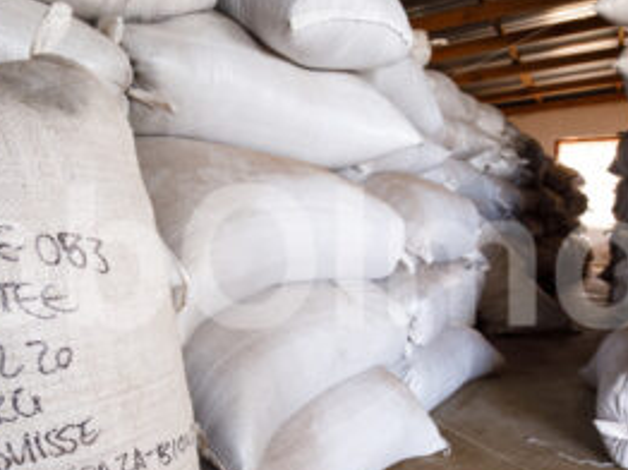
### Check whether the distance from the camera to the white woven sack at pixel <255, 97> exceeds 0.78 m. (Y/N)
Y.

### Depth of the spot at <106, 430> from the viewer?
78.7 cm.

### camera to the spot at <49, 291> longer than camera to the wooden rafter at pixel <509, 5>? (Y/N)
N.

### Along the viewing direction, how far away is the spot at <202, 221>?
116.9 cm.

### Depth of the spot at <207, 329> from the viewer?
122.2 cm.

